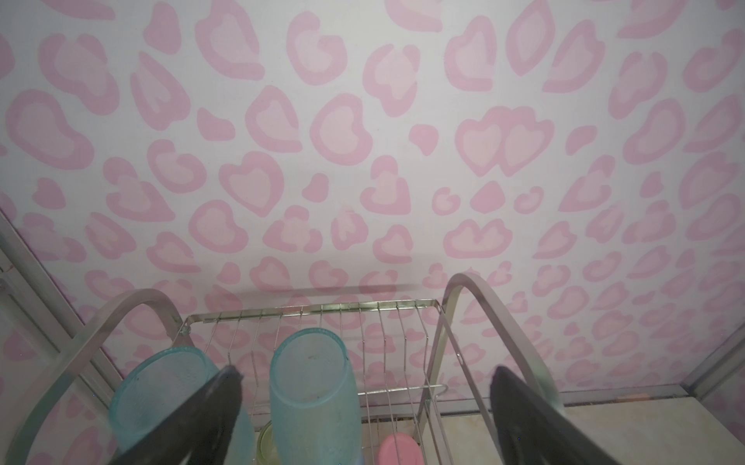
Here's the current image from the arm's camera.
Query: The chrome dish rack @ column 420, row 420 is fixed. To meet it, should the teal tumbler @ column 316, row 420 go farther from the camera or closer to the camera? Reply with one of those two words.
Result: farther
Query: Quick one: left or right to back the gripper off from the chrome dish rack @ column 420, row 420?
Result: left
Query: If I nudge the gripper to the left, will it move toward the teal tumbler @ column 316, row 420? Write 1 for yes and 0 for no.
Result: 1
